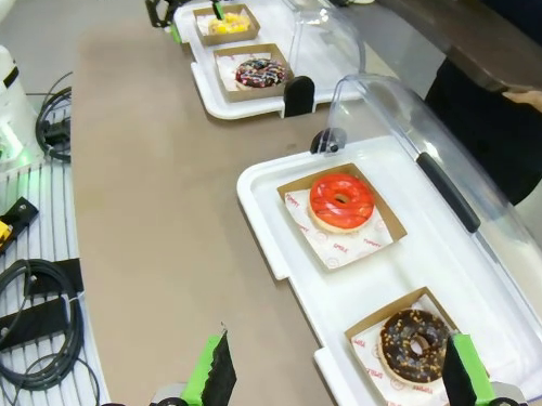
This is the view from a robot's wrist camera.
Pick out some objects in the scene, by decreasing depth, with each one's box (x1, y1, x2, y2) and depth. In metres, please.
1. coiled black cable: [35, 87, 72, 162], 0.765 m
2. brown cardboard tray: [193, 3, 260, 45], 0.753 m
3. sprinkled chocolate donut: [235, 58, 286, 88], 0.662 m
4. brown cardboard tray: [214, 43, 294, 102], 0.638 m
5. clear plastic lid: [289, 9, 365, 90], 0.588 m
6. brown cardboard tray: [278, 163, 406, 270], 0.534 m
7. red frosted donut: [309, 173, 375, 233], 0.528 m
8. chocolate donut: [378, 309, 450, 384], 0.436 m

